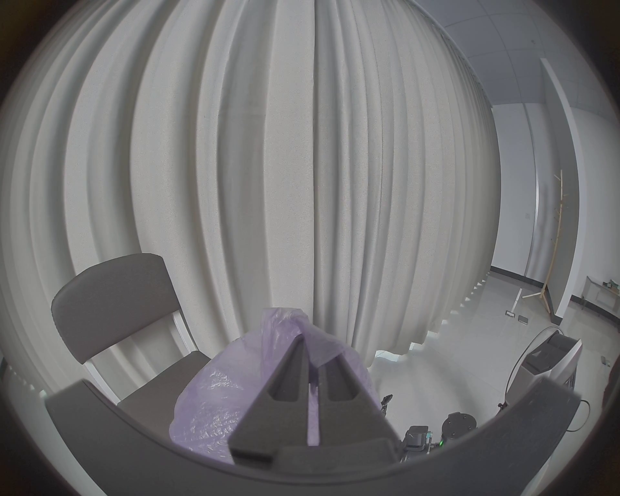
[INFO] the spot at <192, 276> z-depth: 388 mm
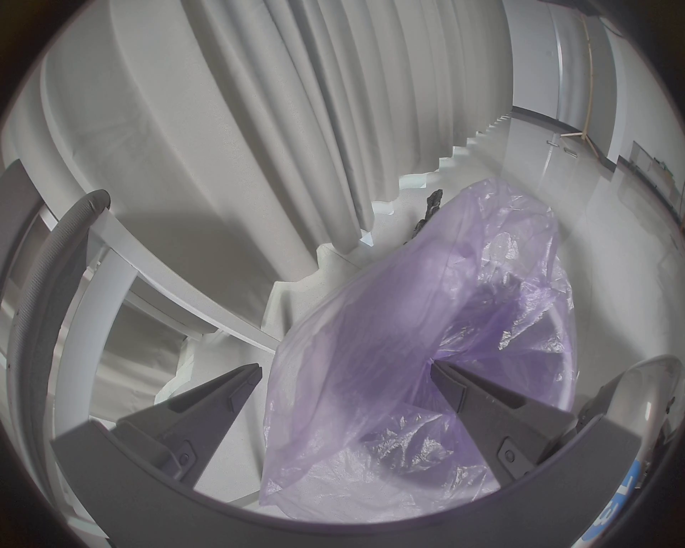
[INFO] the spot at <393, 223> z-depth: 582 mm
